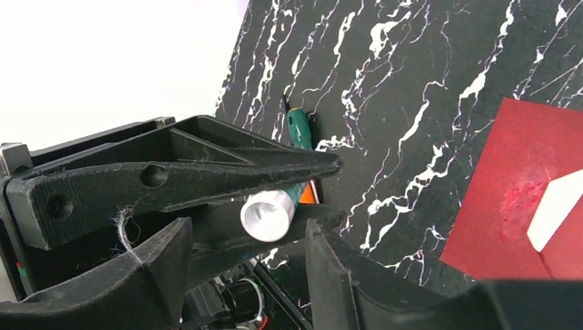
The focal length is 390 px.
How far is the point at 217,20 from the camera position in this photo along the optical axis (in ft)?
2.124

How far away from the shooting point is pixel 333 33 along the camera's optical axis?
0.497 metres

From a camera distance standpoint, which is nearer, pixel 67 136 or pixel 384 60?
pixel 384 60

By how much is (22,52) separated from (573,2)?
1.983 ft

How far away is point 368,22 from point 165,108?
38.2 centimetres

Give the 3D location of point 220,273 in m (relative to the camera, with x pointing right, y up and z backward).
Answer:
(-0.031, -0.047, -0.162)

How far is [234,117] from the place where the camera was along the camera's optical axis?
0.635 metres

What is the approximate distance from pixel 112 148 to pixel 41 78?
479 mm

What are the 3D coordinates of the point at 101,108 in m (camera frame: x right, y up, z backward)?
(-0.301, 0.090, -0.595)

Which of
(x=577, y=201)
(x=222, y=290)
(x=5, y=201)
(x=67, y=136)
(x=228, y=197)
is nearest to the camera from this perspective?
(x=5, y=201)

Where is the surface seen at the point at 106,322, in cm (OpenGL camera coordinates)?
(-3.1, -2.7, -6.2)

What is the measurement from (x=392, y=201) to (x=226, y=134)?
0.942ft

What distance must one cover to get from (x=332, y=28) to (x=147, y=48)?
293 millimetres

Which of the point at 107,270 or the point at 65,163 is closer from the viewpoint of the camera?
the point at 107,270

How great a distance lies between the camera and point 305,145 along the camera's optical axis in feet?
1.650

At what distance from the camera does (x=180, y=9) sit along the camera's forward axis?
0.598 metres

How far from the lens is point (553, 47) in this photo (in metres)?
0.336

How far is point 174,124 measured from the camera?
18.0cm

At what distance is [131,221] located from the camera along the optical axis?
0.156 meters

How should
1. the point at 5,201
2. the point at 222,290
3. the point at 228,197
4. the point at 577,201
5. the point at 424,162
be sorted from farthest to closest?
the point at 222,290, the point at 424,162, the point at 577,201, the point at 228,197, the point at 5,201

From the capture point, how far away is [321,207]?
0.182m

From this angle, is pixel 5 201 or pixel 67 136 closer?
pixel 5 201

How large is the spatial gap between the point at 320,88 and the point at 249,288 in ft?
0.989
